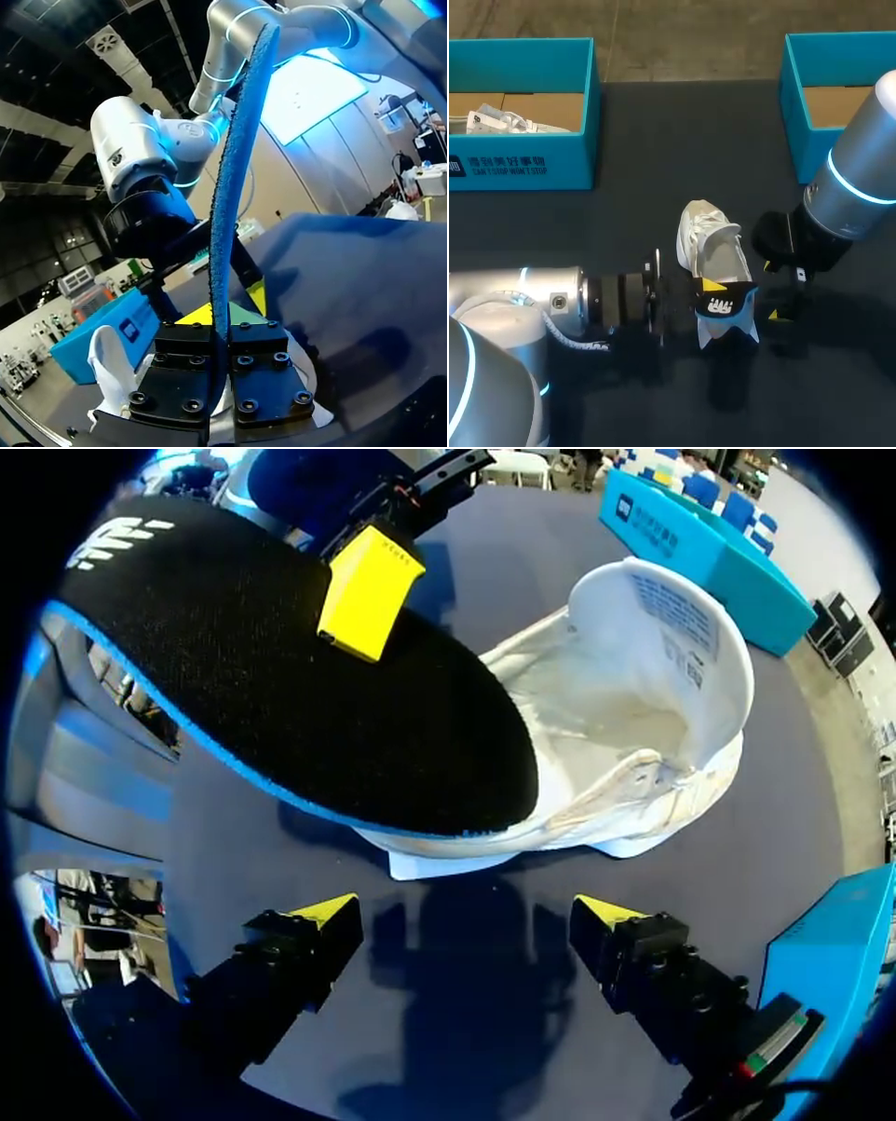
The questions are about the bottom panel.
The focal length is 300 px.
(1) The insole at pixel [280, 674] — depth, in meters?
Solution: Approximately 0.057 m.
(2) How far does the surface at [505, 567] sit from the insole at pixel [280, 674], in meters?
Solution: Around 0.348 m.
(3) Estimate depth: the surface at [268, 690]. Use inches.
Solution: 2.2 in.
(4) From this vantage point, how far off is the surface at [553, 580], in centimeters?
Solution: Somewhere near 27.3 cm.
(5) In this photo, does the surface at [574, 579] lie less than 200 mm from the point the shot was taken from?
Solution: no
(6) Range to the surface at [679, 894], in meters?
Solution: That's 0.173 m.
